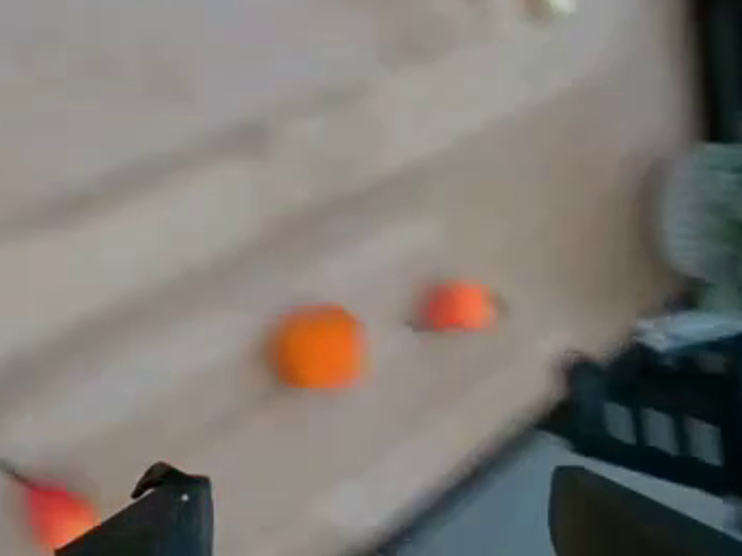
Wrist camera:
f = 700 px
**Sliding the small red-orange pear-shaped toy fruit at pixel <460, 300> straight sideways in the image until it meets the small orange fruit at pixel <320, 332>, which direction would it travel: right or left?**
Left

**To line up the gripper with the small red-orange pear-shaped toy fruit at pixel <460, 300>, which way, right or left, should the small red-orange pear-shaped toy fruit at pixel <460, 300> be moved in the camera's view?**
Left

